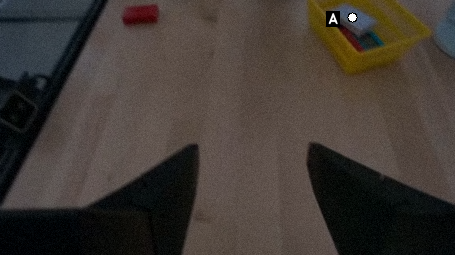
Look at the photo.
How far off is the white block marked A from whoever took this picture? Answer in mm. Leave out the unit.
396

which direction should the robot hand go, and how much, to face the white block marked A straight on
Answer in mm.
right: 174, then up: 55

